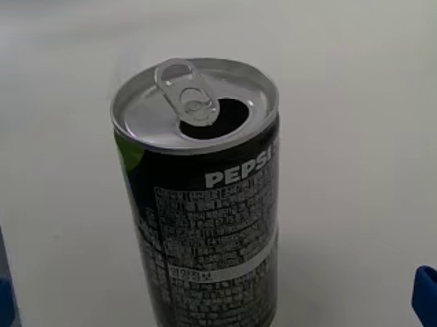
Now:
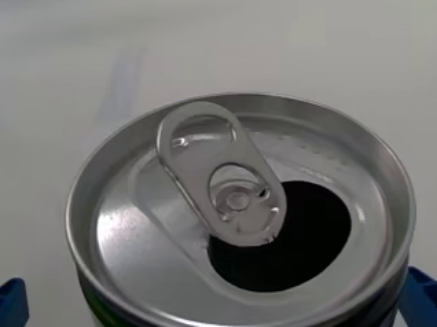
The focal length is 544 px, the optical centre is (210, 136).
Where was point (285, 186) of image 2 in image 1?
[219, 100]
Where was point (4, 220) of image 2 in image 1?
[43, 168]
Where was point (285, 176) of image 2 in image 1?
[219, 96]
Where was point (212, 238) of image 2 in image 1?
[181, 121]
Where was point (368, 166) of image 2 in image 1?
[260, 89]
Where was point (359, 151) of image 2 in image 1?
[257, 83]
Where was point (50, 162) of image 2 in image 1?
[73, 129]
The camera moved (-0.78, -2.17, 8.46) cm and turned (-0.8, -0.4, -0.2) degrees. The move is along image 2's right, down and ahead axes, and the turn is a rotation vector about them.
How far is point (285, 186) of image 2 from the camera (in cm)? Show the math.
Same point in image 1: (219, 100)
Lens distortion: small
Without the rotation = (219, 100) rotated by (0.8, 0.4, 0.2) degrees = (223, 92)
Disparity in y = 92 - 186 = -94 px
Pixels from centre = 92 - 136 = -44 px
Depth = (focal length × move down - pixels from centre × move ahead) / disparity = (544 × (-2.17) - (-44) × 8.46) / (-94) = (-1180.48 - (-372.24)) / (-94) = -808.24 / (-94) = 8.6 cm
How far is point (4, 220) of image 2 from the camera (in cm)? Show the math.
Same point in image 1: (43, 168)
Lens distortion: small
Without the rotation = (43, 168) rotated by (0.8, 0.4, 0.2) degrees = (47, 160)
Disparity in y = 160 - 220 = -60 px
Pixels from centre = 160 - 136 = 24 px
Depth = (focal length × move down - pixels from centre × move ahead) / disparity = (544 × (-2.17) - 24 × 8.46) / (-60) = (-1180.48 - 203.04) / (-60) = -1383.52 / (-60) = 23.1 cm
